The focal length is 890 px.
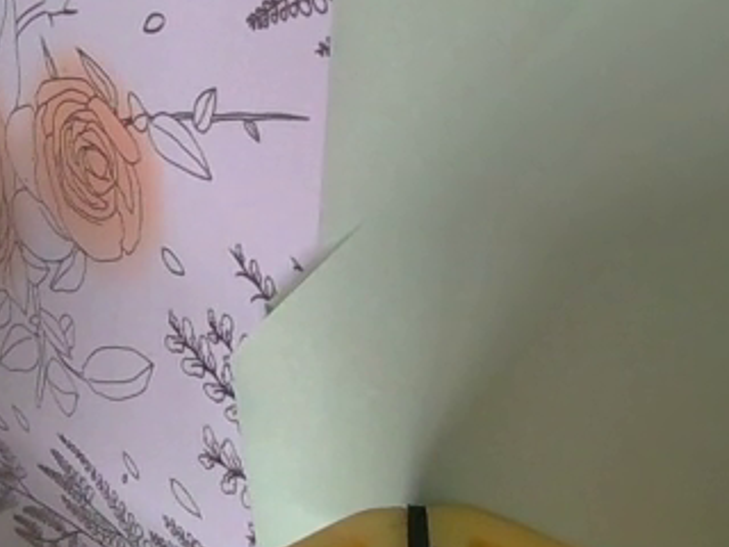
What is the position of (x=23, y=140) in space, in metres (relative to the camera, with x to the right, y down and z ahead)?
(-0.050, -0.020, 0.132)

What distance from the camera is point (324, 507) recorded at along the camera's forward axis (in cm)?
10.7

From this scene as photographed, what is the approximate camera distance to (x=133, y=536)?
14.6cm

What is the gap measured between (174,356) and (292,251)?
3.2cm

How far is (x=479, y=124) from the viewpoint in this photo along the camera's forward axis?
7.5cm

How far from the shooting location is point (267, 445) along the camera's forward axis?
11.1 cm

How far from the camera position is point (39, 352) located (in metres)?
0.149

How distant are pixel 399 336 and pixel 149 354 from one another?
0.049m

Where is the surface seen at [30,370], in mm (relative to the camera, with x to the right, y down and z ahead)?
(-56, 16, 154)

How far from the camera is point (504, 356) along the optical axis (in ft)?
0.268

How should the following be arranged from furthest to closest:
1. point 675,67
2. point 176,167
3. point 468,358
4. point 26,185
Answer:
point 26,185 > point 176,167 > point 468,358 > point 675,67

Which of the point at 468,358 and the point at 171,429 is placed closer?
the point at 468,358

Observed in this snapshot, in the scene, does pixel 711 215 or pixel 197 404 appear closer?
pixel 711 215

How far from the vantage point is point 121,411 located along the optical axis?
13.6 centimetres

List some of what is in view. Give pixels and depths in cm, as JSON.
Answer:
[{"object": "paper", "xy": [698, 190], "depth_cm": 6.4}]

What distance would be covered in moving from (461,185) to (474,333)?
0.047ft

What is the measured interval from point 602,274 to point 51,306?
9.7cm

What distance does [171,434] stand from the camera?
127 mm
